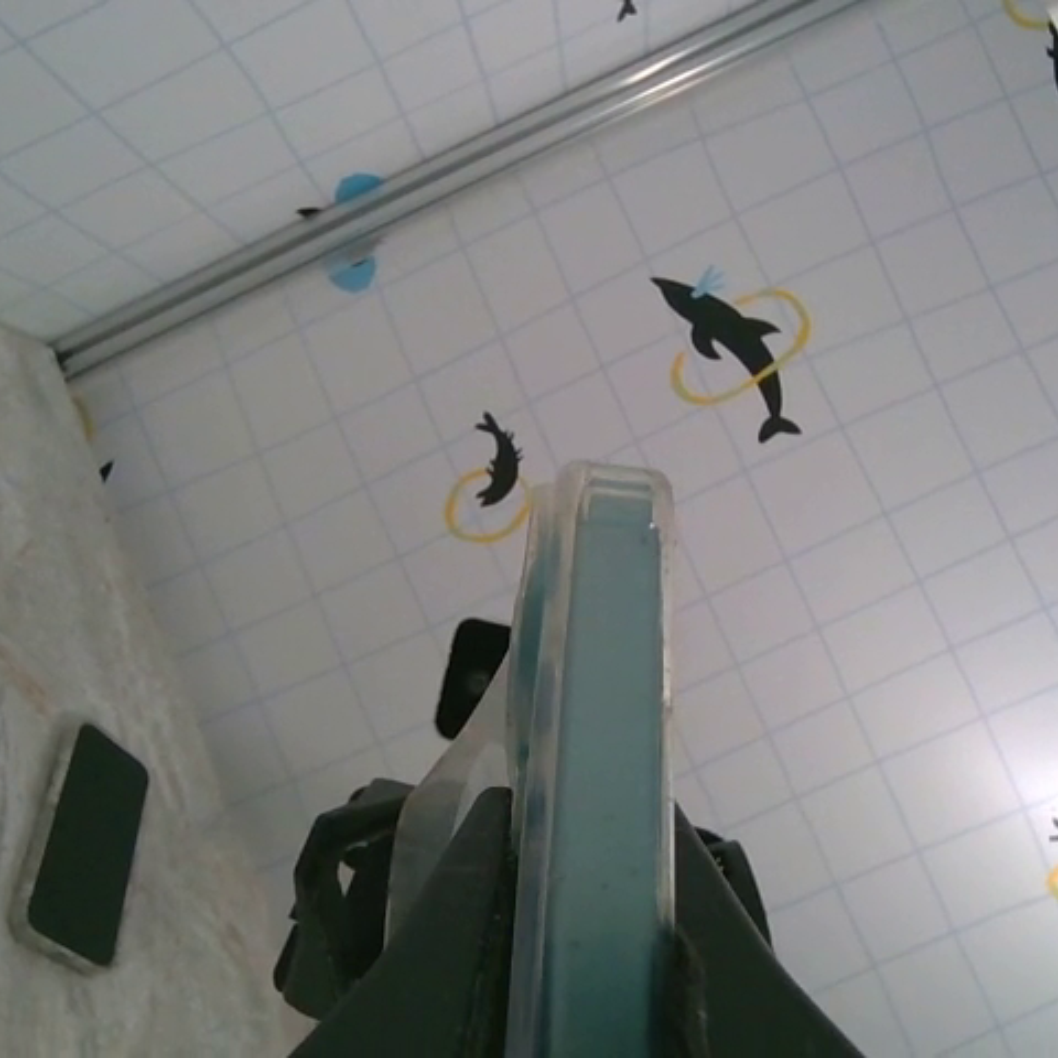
Input: What's the depth to the phone at (67, 913)? Reply in plain English.
Output: About 48.7 centimeters from the camera.
Input: What would a ruler say the phone at (67, 913) is, lengthwise? Reply in plain English.
Output: close to 14.6 centimeters
Input: The phone at (67, 913) and the metal rail at (360, 230): distance? Reply in plain English.
Output: I get 58.5 centimeters.
